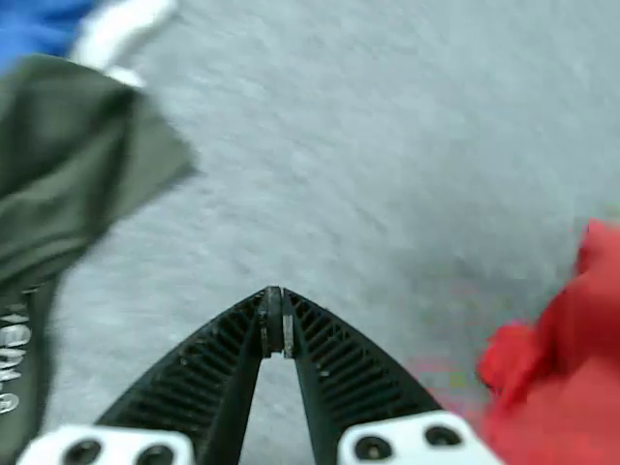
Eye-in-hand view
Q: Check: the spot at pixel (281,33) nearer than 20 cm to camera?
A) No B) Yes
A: A)
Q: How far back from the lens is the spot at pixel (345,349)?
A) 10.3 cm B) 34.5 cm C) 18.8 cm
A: A)
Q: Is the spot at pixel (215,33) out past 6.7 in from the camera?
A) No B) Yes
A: B)
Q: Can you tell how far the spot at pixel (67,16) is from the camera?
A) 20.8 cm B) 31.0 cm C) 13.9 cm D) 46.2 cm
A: B)
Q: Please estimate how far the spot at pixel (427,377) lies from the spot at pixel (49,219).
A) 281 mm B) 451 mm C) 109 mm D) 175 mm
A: A)
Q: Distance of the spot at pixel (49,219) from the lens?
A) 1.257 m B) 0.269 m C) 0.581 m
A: B)
